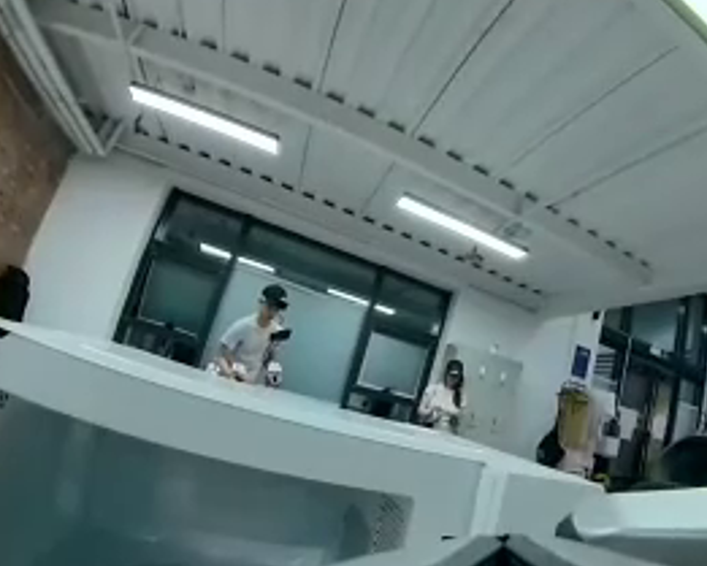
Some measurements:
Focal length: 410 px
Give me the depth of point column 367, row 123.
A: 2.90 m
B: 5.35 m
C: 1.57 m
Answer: A
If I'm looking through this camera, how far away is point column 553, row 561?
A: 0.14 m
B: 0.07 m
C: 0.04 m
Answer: B
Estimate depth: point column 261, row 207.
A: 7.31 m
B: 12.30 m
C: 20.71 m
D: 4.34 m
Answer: D
